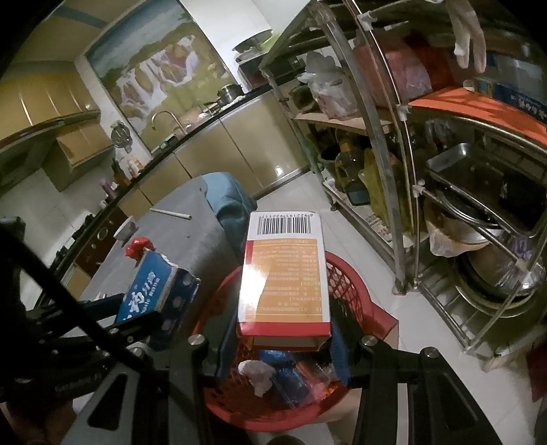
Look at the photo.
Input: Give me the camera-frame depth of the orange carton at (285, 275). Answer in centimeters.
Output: Looks like 10.8 cm.
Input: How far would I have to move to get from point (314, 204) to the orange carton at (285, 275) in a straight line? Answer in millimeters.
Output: 1277 mm
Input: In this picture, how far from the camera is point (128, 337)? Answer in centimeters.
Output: 10.9 cm or so.
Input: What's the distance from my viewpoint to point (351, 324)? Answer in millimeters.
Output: Its depth is about 83 mm.
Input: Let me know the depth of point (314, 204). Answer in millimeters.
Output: Point (314, 204) sits about 1352 mm away.
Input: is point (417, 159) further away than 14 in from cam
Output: yep
